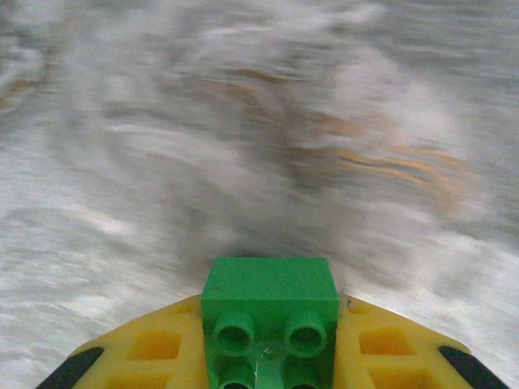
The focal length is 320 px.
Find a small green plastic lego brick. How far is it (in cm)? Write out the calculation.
Pixel: (271, 308)
Endpoints: (203, 323), (336, 323)
Size in the image = 336 − 203 = 133 px
True size ≈ 3.1 cm
Distance from the camera = focal length × true size ÷ size in the image = 320 × 3.1 ÷ 133 = 7.5 cm
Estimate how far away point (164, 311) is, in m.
0.079
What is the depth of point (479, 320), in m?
0.103
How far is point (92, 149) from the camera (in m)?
0.090
